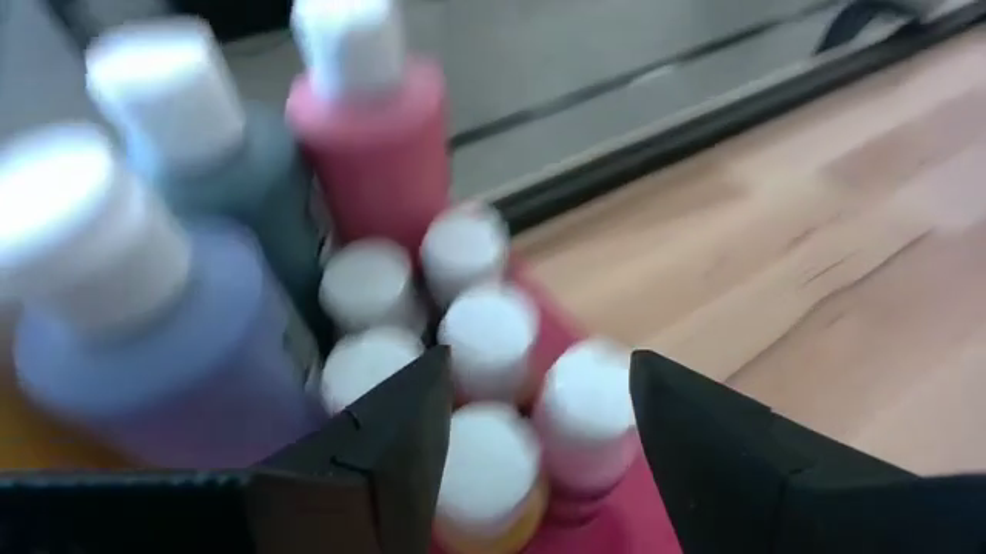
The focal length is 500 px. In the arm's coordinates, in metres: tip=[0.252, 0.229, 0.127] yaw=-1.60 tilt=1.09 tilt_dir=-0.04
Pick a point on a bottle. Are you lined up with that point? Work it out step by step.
Bottle: at (162, 360)
Where the gripper would land if lowered straight down: (533, 437)
Offset right in the picture ≈ -0.075 m
Offset up in the picture ≈ -0.006 m, after correcting for the viewing angle (in raw pixels, the point is above the landing spot)
Picture right, in the arm's axes = (cos(yaw), sin(yaw)) = (cos(-1.60), sin(-1.60)) = (-0.029, -1.000)
Picture up, in the arm's axes = (-sin(yaw), cos(yaw)) = (1.000, -0.029)
Move = offset right × picture right + offset up × picture up = -0.075 × (-0.029, -1.000) + (-0.006) × (1.000, -0.029) = (-0.004, 0.075) m
Goal = tip + move = (0.252, 0.229) + (-0.004, 0.075) = (0.248, 0.304) m
Length of the move = √((-0.004)² + 0.075²) = 0.075 m
Lined up (within 0.02 m)? 0.075 ≥ 0.02, so no
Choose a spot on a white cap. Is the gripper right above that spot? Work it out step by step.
White cap: at (159, 79)
Where the gripper would land if lowered straight down: (533, 437)
Offset right in the picture ≈ -0.086 m
Offset up in the picture ≈ 0.048 m
Picture right, in the arm's axes = (cos(yaw), sin(yaw)) = (cos(-1.60), sin(-1.60)) = (-0.029, -1.000)
Picture up, in the arm's axes = (-sin(yaw), cos(yaw)) = (1.000, -0.029)
Move = offset right × picture right + offset up × picture up = -0.086 × (-0.029, -1.000) + 0.048 × (1.000, -0.029) = (0.050, 0.085) m
Goal = tip + move = (0.252, 0.229) + (0.050, 0.085) = (0.302, 0.314) m
Length of the move = √(0.050² + 0.085²) = 0.099 m
Lined up (within 0.02 m)? 0.099 ≥ 0.02, so no
